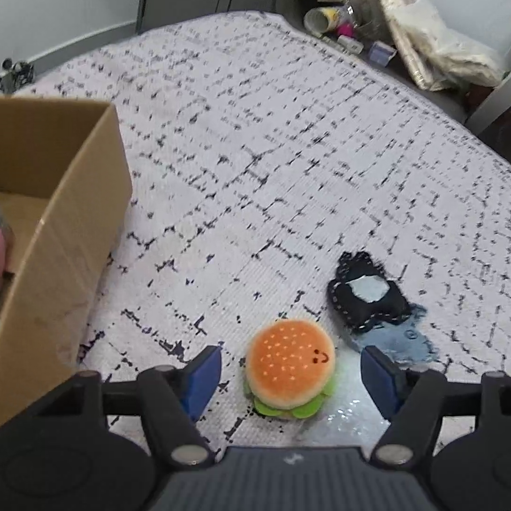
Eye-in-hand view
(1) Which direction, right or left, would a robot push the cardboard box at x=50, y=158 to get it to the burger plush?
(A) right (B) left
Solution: A
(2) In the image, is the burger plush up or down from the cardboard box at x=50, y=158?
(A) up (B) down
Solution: B
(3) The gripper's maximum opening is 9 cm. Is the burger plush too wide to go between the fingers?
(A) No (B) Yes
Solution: A
